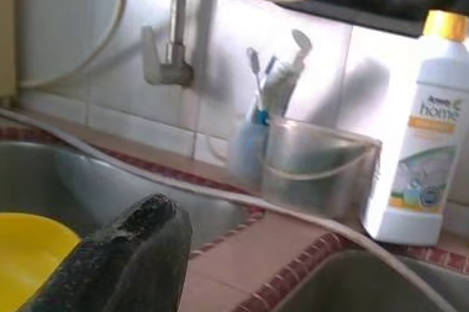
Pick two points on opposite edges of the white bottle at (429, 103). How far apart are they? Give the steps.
Physical size ≈ 22.3 cm
Endpoints: (391, 242), (454, 14)
Size in pixels = √((454 − 391)² + (242 − 14)²) = 237 px
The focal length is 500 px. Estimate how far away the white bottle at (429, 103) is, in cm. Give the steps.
Distance = focal length × physical size ÷ size in pixels = 500 × 22.3 ÷ 237 = 47.0 cm
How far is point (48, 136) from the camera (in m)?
0.657
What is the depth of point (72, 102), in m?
0.725
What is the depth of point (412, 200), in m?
0.482
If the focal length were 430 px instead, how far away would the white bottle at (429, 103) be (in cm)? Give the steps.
Distance = focal length × physical size ÷ size in pixels = 430 × 22.3 ÷ 237 = 40.5 cm
